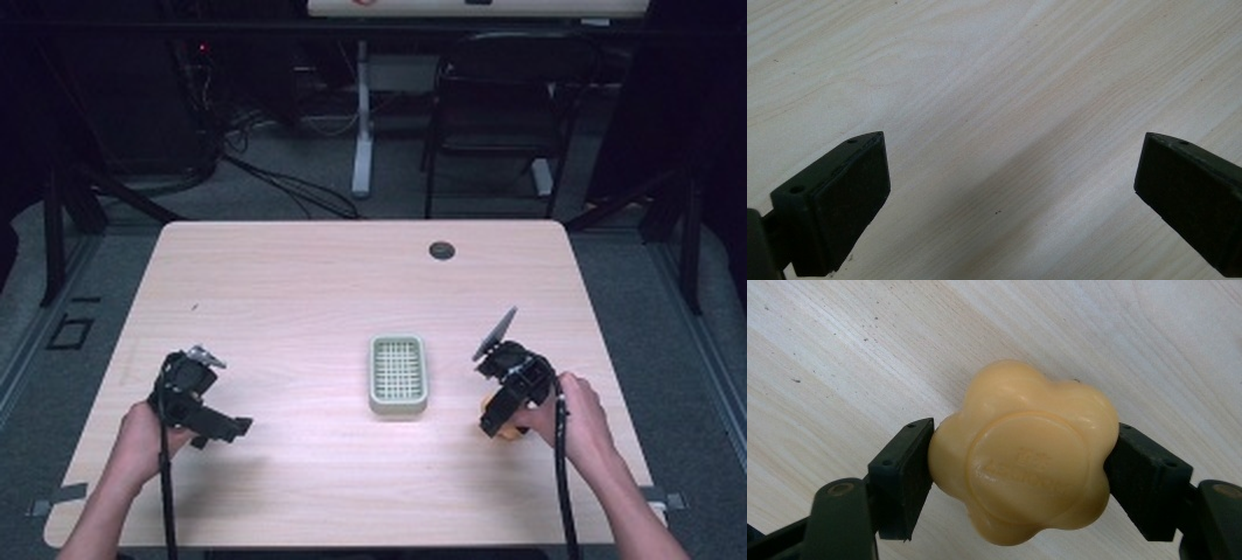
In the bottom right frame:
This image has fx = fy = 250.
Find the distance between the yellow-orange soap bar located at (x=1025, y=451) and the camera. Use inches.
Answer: 2.9 inches
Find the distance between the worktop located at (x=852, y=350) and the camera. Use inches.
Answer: 5.2 inches
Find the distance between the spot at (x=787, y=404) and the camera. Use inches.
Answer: 5.6 inches
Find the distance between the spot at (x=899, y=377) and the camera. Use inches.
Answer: 5.4 inches
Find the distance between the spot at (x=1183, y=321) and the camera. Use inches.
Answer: 4.8 inches
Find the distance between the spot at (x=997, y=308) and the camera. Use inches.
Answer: 4.9 inches
